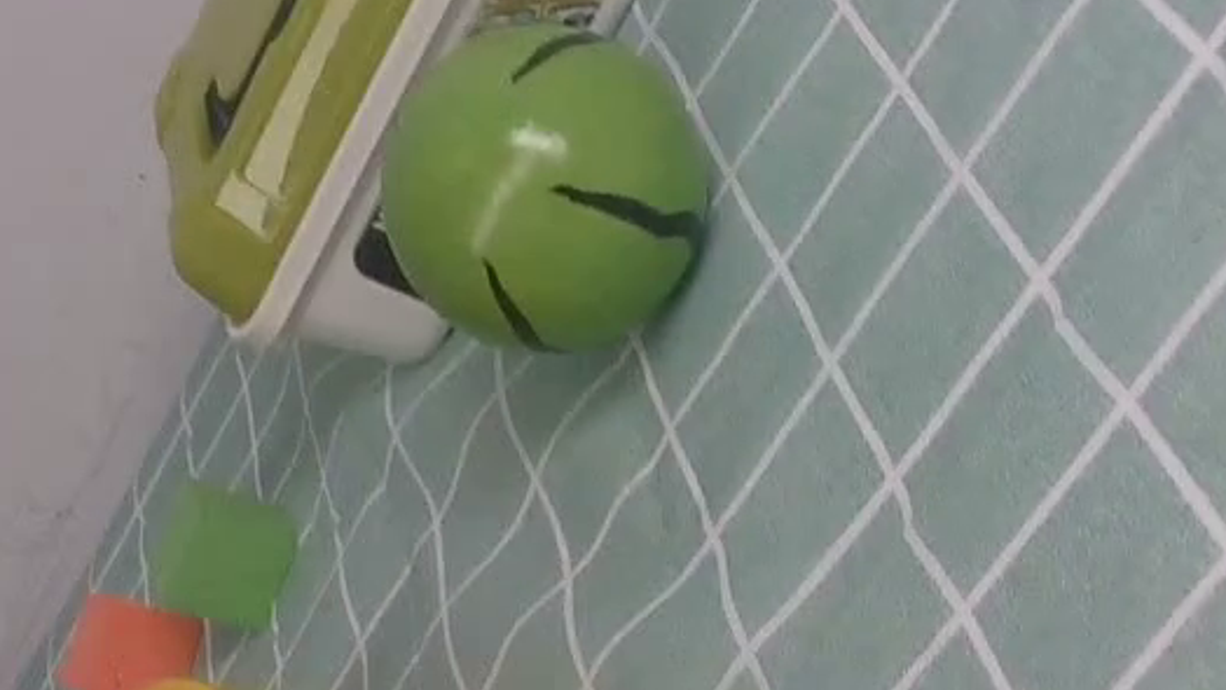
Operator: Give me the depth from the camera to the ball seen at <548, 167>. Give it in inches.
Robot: 18.5 in
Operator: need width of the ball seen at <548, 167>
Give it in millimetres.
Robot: 76 mm
